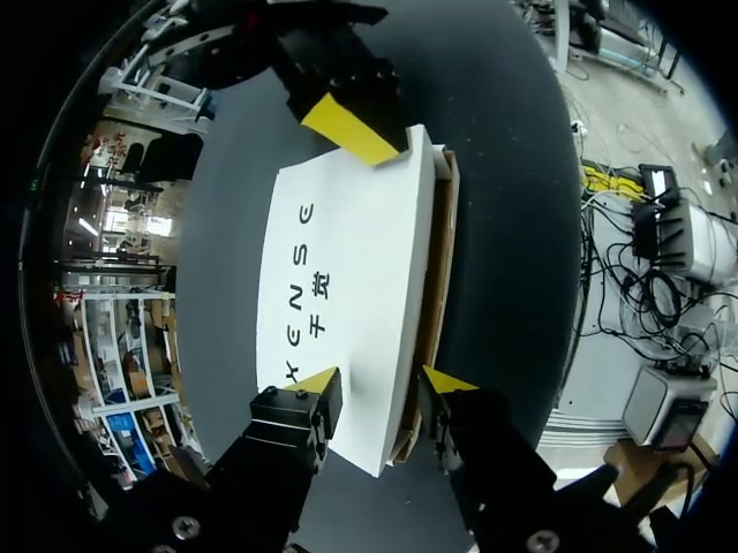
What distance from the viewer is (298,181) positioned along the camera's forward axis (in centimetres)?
16.6

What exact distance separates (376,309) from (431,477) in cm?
16.8

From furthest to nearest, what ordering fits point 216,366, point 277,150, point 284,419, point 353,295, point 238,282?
1. point 216,366
2. point 238,282
3. point 277,150
4. point 353,295
5. point 284,419

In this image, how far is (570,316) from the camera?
11.9 cm

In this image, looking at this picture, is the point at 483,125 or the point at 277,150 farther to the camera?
the point at 277,150

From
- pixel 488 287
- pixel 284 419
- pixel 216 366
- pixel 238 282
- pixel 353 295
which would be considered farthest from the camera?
pixel 216 366

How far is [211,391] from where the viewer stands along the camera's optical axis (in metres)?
0.357

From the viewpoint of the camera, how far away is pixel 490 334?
0.474 ft

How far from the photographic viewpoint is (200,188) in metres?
0.397

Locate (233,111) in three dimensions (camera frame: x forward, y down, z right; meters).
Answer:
(0.358, -0.383, -0.321)

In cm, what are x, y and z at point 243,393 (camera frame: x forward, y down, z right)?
(28.8, 15.8, -19.7)

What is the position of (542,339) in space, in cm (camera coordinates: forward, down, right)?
(12.8, 3.5, 10.4)

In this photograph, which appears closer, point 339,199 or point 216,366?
point 339,199

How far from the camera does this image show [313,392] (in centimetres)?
8.6

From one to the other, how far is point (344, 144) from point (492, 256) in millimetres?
111

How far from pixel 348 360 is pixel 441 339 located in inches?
2.71

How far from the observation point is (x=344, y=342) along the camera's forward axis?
4.97 inches

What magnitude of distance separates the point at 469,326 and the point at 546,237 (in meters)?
0.078

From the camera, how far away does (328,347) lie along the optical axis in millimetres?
133

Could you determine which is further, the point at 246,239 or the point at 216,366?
the point at 216,366

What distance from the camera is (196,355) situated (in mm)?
388

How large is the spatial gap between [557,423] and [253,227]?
1.069 m

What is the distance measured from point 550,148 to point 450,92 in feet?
0.319
